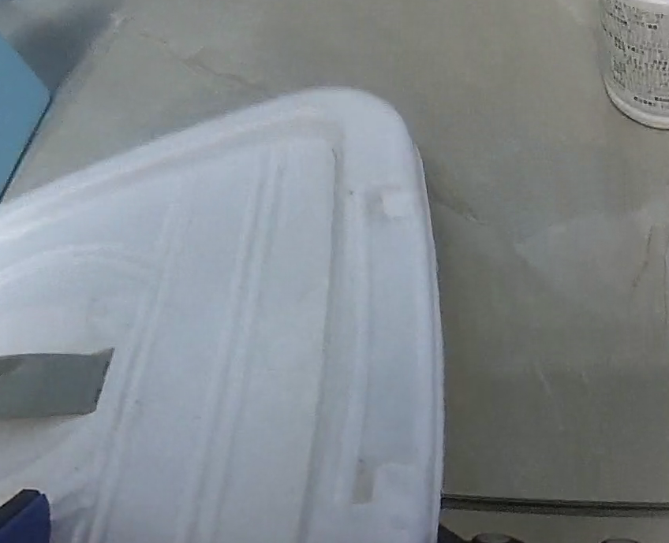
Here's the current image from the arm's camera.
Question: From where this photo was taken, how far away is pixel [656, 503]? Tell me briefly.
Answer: 14.2 centimetres from the camera.

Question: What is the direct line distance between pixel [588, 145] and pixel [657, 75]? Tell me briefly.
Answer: It comes to 4.7 centimetres.

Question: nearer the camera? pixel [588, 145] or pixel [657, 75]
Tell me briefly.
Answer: Going with pixel [657, 75].

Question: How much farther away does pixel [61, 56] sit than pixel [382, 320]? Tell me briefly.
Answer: 31.1 centimetres farther.

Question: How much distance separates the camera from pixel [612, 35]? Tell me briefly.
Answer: The depth is 17.6 centimetres.

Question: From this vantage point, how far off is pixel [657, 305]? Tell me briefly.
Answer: 17.3 centimetres, roughly.

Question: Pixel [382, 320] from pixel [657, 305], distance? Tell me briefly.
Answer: Best guess: 10.3 centimetres.

